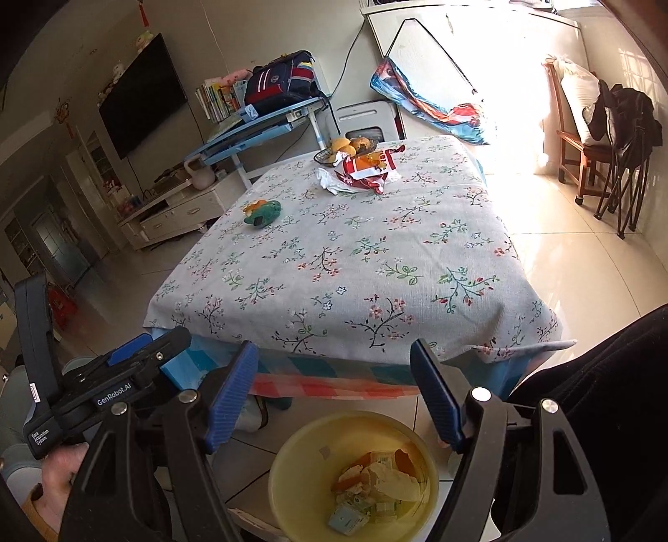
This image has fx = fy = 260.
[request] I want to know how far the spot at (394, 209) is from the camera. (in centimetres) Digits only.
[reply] 30.4
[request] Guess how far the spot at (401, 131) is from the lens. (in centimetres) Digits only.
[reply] 110.8
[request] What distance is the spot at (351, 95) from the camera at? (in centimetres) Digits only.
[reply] 118.7
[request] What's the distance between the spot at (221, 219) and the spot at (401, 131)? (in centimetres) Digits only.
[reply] 104.9
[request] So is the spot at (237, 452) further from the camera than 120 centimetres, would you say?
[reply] No.
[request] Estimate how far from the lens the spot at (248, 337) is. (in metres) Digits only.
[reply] 0.260
